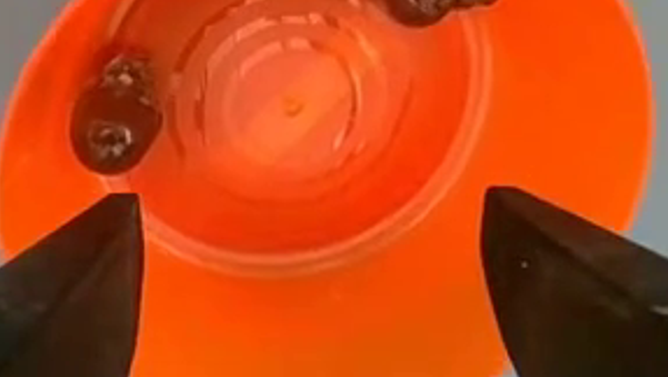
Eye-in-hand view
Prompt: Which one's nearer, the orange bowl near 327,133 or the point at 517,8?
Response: The point at 517,8.

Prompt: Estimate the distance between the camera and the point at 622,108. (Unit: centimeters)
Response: 14.5 centimeters.

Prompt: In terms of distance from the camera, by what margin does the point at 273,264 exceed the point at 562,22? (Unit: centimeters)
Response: 4.7 centimeters.

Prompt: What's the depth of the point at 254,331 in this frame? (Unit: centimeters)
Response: 17.9 centimeters.

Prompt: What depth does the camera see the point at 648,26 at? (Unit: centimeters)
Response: 18.4 centimeters.

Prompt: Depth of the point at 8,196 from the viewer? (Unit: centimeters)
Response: 12.2 centimeters.

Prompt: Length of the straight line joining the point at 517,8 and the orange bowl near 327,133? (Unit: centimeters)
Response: 5.1 centimeters.

